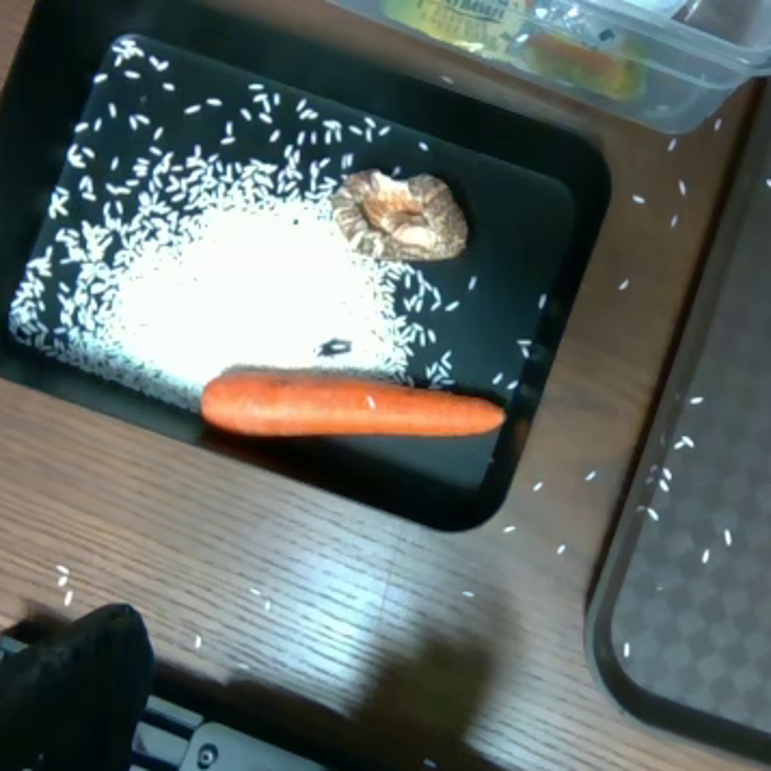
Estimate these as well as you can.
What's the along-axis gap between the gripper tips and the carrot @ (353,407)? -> 21.6 cm.
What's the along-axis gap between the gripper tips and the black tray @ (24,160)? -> 27.7 cm.
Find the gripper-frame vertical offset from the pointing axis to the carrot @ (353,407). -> 7.7 cm down.
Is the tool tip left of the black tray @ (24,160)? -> No.
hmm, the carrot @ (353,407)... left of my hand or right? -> Left.
